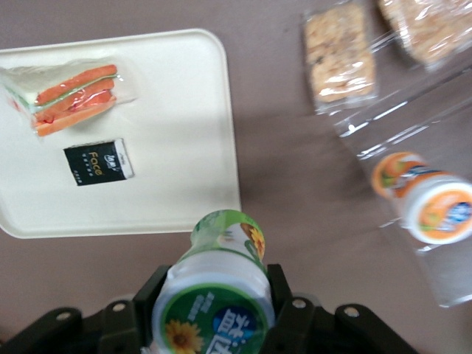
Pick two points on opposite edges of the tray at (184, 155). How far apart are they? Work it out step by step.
Physical size: about 27.3 cm
Edge pixels: (104, 39), (122, 234)
Size in the image = sqrt((122 - 104)^2 + (234 - 39)^2) = 196 px
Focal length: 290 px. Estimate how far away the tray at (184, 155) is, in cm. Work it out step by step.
Distance from the camera = focal length * physical size / size in the image = 290 * 27.3 / 196 = 40.4 cm
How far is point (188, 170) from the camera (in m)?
0.395
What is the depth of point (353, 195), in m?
0.395
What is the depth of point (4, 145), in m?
0.400
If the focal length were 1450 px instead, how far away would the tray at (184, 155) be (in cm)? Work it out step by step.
Distance from the camera = focal length * physical size / size in the image = 1450 * 27.3 / 196 = 202.0 cm
